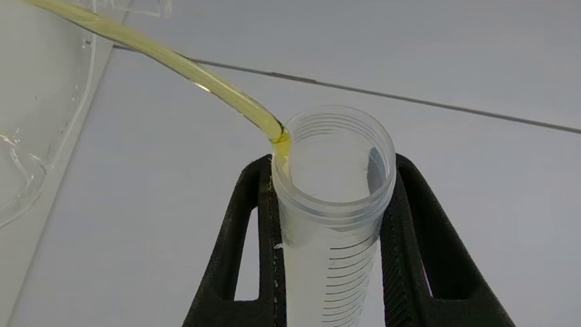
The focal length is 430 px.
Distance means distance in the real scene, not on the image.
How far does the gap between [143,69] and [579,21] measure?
475mm

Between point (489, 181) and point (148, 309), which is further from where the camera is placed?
point (489, 181)

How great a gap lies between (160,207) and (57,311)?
0.105m

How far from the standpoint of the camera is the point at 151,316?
0.313m

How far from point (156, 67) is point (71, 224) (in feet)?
0.538

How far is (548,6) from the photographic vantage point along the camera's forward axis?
19.50 inches

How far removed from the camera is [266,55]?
0.433 metres

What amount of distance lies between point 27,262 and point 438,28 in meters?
0.442

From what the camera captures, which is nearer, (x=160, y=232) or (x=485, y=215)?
(x=160, y=232)

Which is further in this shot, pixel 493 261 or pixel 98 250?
pixel 493 261

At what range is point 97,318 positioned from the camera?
12.12 inches

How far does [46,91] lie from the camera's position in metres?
0.309

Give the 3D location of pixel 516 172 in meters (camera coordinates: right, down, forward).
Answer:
(0.212, 0.009, 0.404)

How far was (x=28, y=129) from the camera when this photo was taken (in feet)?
0.956

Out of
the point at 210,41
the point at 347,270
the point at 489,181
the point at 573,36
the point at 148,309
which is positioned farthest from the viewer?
the point at 573,36

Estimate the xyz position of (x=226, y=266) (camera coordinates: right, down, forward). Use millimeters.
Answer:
(-17, 28, 115)

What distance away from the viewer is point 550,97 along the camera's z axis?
0.442 meters

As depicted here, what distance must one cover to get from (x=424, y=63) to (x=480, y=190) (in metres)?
0.143

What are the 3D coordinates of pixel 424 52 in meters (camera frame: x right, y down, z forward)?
(0.138, -0.115, 0.452)

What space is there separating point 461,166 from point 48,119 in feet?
1.142

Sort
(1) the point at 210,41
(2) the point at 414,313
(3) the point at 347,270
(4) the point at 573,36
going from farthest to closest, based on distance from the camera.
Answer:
(4) the point at 573,36 > (1) the point at 210,41 > (3) the point at 347,270 > (2) the point at 414,313

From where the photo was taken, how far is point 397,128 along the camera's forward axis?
16.29 inches

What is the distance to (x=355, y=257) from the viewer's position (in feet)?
0.509
